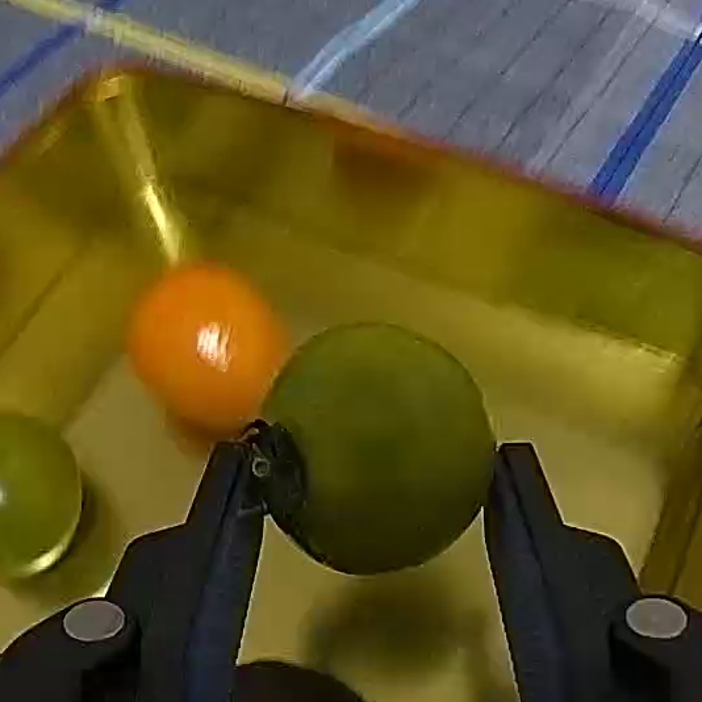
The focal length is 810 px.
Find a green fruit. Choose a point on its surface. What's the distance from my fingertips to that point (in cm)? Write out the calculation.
Where the fingertips would meet: at (377, 479), depth: about 12.9 cm
Green fruit: at (376, 444), depth: about 10.4 cm
Forward = object depth - fingertip depth = 10.4 - 12.9 = -2.5 cm
Right of the fingertips: about 0.0 cm
Down from the fingertips: about -1.2 cm
Total distance = sqrt(forward^2 + right^2 + down^2) = sqrt((-2.5)^2 + 0.0^2 + (-1.2)^2) = 2.8 cm
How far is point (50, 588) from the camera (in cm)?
16.5
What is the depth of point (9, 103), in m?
0.274
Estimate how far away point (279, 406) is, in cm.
11.0
